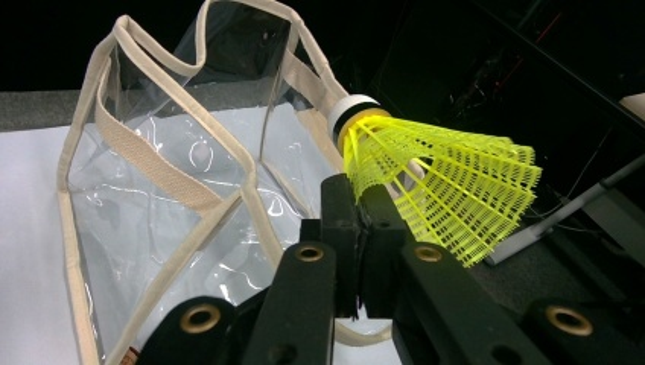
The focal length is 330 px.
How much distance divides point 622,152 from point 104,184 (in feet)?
5.358

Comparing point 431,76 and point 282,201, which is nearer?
point 282,201

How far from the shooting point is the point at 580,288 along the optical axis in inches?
53.03

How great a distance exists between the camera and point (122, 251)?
320 mm

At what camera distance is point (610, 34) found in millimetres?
1179

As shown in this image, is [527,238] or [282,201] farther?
[527,238]

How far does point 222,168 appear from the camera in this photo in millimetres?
418

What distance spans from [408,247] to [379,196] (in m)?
0.022

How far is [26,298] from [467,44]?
1573 mm

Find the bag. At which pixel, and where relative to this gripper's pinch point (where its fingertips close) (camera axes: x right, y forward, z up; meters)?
(175,189), offset (-0.109, 0.114, 0.001)

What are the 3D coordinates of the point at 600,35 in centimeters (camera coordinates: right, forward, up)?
(103.8, 122.6, 54.6)

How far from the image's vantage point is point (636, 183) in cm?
115.7

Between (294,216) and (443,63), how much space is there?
130.2 cm

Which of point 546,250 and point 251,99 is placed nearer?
point 251,99

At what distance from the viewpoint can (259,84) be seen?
35.2 cm

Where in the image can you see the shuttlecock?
(441, 175)

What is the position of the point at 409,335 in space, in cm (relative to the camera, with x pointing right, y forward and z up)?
(1.9, 7.1, -3.3)

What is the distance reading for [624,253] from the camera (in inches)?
57.59

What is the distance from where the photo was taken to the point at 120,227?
33.3 cm
